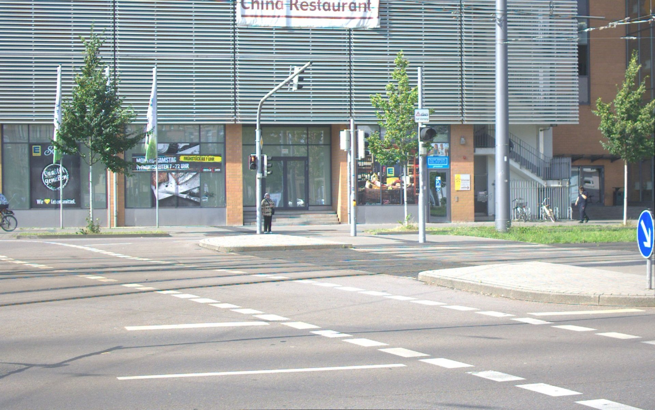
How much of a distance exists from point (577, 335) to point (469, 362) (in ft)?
7.00

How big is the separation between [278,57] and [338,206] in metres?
7.95

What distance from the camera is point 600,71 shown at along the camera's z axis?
62.4m

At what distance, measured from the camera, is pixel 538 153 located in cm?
5777

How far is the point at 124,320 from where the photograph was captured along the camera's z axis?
12.4 m

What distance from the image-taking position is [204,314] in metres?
12.9

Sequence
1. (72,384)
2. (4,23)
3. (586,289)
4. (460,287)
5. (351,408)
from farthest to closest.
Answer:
(4,23), (460,287), (586,289), (72,384), (351,408)

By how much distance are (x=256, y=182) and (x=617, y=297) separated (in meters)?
42.5

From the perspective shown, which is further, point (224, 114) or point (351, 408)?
point (224, 114)

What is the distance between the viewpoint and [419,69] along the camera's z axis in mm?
54645

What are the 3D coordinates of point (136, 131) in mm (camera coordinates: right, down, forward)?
(-8534, -3100, 52934)

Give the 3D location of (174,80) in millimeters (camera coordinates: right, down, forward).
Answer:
(-6775, -5350, 52497)

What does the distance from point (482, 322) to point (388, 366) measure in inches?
127

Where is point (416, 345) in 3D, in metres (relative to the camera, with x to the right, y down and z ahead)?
(0.84, 1.32, 10.75)

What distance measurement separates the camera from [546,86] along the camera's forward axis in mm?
55632

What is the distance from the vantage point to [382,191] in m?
54.9

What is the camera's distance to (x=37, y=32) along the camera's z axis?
51573 millimetres

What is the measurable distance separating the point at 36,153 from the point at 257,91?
10247 millimetres

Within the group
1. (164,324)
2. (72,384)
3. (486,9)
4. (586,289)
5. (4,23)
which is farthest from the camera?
(486,9)

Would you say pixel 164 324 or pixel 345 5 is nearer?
pixel 164 324

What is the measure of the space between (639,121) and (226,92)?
59.6 feet

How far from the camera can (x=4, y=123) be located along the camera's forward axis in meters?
51.8

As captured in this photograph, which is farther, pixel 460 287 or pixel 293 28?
pixel 293 28
